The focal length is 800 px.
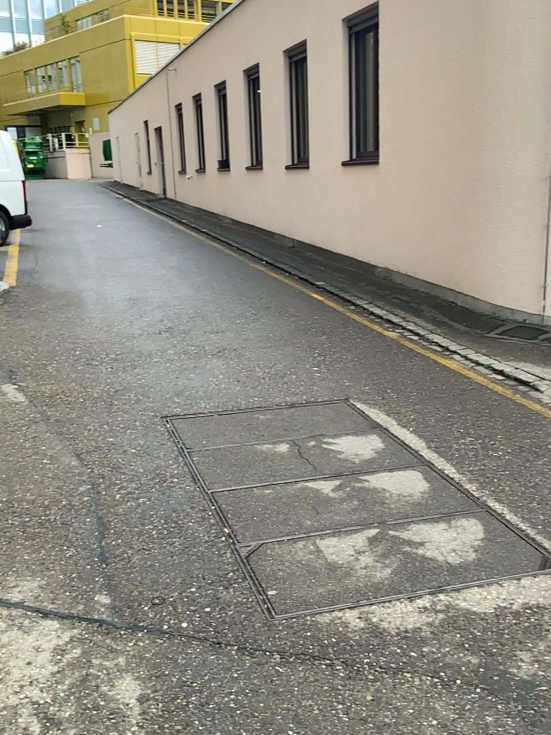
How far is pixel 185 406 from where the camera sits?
497 cm

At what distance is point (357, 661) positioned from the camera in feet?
8.18

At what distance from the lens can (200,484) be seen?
384 centimetres

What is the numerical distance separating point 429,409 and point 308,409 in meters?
0.74

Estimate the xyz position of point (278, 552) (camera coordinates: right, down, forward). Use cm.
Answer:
(1, 74, 319)

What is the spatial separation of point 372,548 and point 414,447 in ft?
3.86

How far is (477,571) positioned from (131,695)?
4.57 feet

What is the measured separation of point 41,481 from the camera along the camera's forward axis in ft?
12.6

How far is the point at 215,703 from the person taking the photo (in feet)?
7.54

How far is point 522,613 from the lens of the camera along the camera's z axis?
2765 mm

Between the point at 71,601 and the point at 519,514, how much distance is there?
75.5 inches

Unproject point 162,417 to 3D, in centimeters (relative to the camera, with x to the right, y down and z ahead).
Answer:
(-67, 30, 477)

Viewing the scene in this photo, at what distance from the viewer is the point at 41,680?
239 cm

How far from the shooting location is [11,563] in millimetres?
3083

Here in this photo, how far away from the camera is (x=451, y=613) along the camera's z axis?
277 centimetres

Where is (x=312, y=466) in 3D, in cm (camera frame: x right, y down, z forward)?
(19, 50, 406)
